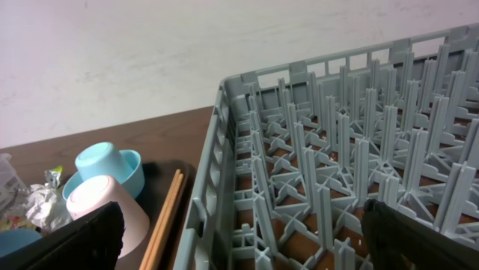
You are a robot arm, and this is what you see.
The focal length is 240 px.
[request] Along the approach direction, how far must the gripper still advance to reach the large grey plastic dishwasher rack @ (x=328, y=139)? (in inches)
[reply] That'd be 10.5 in.
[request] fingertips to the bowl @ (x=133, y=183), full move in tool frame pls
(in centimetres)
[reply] Go 15.3 cm left, 14.1 cm down and 21.9 cm forward.
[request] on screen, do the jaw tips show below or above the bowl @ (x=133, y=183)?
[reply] The jaw tips appear below the bowl @ (x=133, y=183) in the image.
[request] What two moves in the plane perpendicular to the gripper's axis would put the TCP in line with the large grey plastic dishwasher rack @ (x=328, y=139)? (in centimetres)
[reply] You'd move 13.9 cm right and 9.3 cm down.
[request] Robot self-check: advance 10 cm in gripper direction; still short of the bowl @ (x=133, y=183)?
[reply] yes
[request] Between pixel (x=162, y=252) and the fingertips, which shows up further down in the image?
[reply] Pixel (x=162, y=252) is further down in the image.
